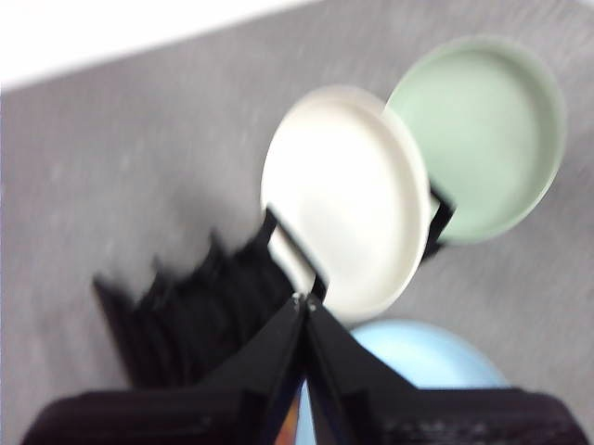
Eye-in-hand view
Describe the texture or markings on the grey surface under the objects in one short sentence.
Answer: The grey surface looks mottled, with faint darker blotches.
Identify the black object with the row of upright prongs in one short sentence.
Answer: It is a dish rack.
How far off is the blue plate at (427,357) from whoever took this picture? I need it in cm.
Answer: 40.5
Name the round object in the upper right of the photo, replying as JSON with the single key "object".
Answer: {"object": "plate"}
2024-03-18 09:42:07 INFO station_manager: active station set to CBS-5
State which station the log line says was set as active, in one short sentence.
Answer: The active station was set to CBS-5.
